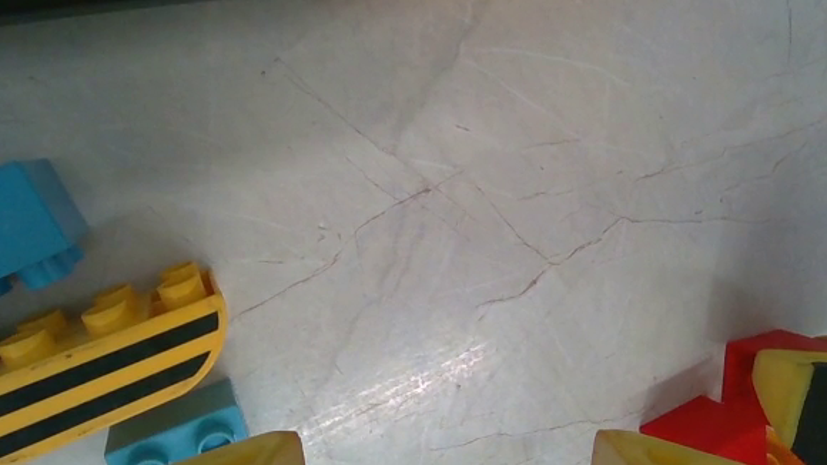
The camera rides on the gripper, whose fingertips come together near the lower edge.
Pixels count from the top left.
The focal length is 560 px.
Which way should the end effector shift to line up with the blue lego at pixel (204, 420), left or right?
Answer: left
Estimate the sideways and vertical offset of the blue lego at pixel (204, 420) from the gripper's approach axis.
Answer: left 6.1 cm / down 2.8 cm
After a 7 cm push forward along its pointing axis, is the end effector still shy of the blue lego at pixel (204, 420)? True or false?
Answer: false
